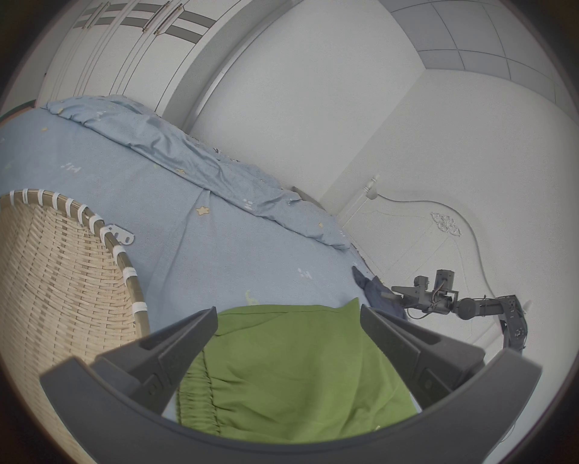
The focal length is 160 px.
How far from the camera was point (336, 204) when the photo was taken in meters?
1.613

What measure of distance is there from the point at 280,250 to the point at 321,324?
222 mm

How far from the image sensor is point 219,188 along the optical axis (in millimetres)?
442

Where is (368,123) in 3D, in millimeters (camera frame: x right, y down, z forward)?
(873, -1217, 1415)

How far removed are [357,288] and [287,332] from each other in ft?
1.491

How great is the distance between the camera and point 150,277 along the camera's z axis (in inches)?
6.03

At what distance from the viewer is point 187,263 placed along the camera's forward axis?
8.28 inches

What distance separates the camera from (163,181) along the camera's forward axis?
12.12 inches

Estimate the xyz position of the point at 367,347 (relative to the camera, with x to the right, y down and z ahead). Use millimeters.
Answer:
(182, 269, 291)

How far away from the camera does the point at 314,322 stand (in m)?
0.268

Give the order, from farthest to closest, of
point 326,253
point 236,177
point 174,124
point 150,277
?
point 174,124 → point 326,253 → point 236,177 → point 150,277

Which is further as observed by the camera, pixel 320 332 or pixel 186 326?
pixel 320 332

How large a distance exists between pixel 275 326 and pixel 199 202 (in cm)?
32.3

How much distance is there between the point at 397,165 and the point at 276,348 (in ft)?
4.928

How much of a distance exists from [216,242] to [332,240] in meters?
0.592

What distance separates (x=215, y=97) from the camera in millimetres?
969

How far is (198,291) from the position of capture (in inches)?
7.49

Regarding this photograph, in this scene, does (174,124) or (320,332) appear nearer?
(320,332)

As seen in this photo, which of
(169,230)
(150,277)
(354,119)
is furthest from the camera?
(354,119)

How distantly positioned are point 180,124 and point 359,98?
1.702 metres

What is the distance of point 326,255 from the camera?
2.076 feet

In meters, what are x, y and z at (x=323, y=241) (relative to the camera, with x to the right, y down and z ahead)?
(0.158, 0.042, 0.724)

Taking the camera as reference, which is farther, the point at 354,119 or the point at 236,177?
the point at 354,119
